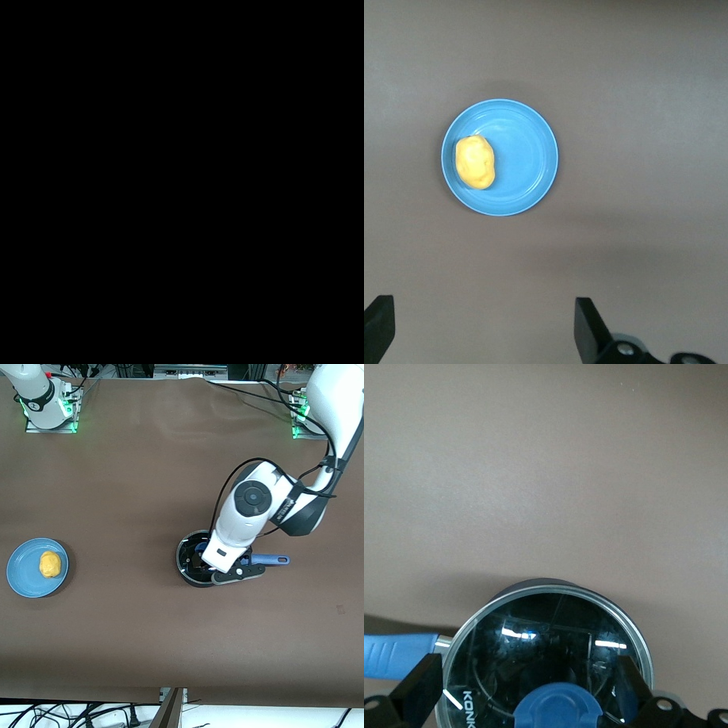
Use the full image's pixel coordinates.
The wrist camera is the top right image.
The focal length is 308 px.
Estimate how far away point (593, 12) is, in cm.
51.5
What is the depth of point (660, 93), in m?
0.54
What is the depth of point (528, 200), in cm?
54.5
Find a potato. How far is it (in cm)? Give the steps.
Location: (475, 161)
Edges: (473, 135), (476, 189)
Size in pixels = √((476 − 473)² + (189 − 135)²) = 54 px
Physical size ≈ 8.9 cm
Distance = focal length × physical size ÷ size in pixels = 308 × 8.9 ÷ 54 = 50.8 cm
